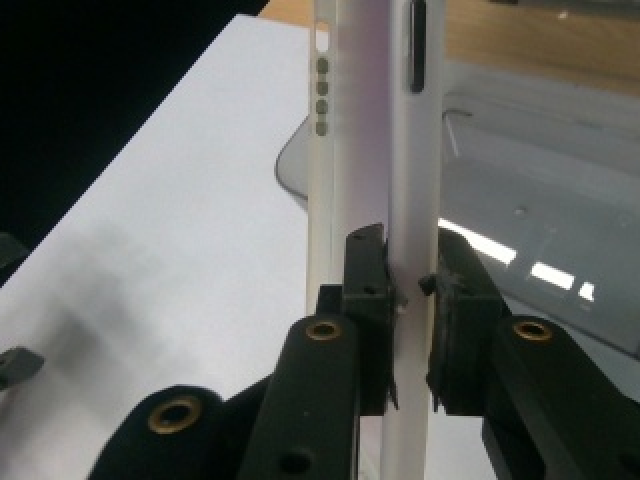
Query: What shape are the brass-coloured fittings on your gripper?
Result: Round, like rings
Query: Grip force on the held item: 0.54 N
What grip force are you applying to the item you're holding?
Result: 0.54 N
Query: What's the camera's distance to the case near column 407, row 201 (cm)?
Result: about 8.2 cm
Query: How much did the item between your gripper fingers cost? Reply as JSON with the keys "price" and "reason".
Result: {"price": null, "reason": "The price can't be told from the photo."}
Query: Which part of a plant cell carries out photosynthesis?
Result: The chloroplast
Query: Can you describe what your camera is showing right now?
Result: My black gripper is holding a thin, translucent whitish piece that looks like a phone case upright over a white surface, with a clear plastic object lying behind it.
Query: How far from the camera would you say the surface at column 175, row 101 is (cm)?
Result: about 50.4 cm
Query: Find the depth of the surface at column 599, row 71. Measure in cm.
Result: about 31.5 cm
